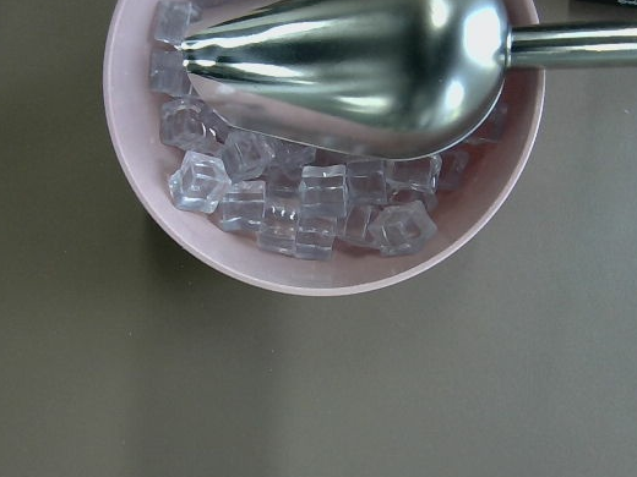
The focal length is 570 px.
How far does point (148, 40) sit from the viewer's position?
0.28 m

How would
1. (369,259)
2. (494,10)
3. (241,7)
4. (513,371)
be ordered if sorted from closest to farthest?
(494,10), (241,7), (369,259), (513,371)

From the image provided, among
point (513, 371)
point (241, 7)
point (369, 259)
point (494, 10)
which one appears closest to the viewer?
point (494, 10)

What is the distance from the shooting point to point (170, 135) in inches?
11.80

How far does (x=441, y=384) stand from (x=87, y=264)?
0.23m

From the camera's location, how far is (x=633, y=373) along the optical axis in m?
0.35

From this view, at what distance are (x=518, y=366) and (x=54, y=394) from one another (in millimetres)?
290

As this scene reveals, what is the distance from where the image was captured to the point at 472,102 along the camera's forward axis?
246mm

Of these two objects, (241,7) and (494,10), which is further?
(241,7)

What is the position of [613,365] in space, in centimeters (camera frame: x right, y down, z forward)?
(17.9, 7.7, 34.8)

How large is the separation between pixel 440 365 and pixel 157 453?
7.29 inches

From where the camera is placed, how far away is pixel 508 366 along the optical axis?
0.35m

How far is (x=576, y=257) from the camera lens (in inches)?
13.77

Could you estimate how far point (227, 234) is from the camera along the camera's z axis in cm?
30.3

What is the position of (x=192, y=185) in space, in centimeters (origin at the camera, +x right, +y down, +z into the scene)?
(-6.3, -2.7, 28.2)

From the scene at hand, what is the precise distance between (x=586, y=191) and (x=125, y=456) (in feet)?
1.08

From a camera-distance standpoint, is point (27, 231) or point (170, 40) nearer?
point (170, 40)

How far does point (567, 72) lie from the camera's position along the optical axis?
1.155ft

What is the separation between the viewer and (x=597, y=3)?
352 mm

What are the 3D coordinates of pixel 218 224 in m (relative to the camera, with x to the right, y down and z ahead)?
(-0.053, -0.008, 0.301)

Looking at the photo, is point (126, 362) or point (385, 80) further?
point (126, 362)

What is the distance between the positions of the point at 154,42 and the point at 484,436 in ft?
0.97

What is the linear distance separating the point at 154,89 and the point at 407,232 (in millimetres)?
150
